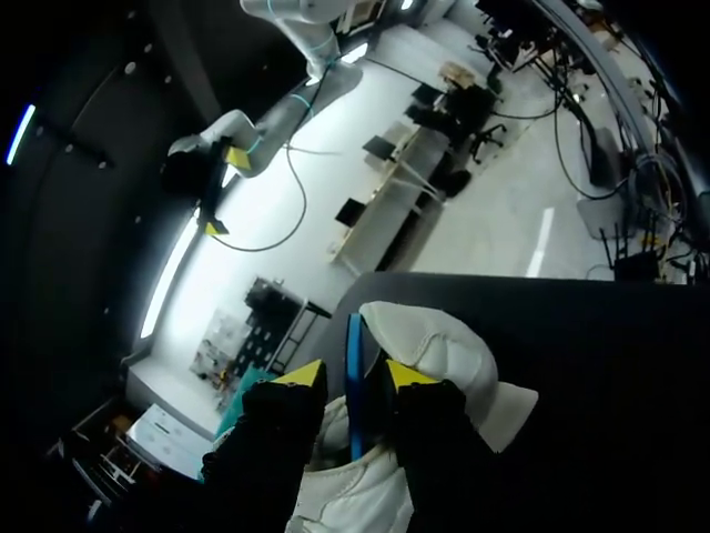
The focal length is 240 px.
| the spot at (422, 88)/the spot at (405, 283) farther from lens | spot at (422, 88) |
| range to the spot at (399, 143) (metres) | 3.09 |
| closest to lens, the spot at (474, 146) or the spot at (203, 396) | spot at (474, 146) |
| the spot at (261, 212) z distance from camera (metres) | 2.83 |
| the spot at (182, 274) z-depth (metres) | 2.68 |
